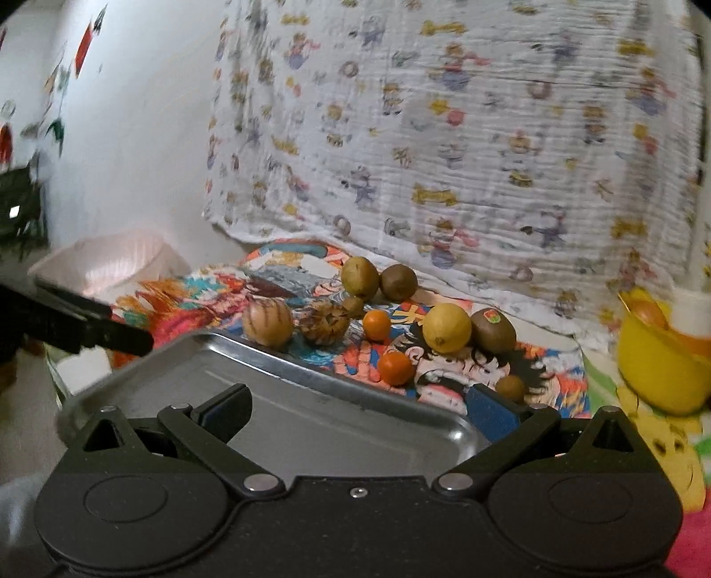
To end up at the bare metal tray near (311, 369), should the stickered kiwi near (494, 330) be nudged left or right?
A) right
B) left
B
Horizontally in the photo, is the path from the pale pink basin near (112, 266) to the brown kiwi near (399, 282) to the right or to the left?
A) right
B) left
A
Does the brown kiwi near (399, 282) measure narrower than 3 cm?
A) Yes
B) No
B
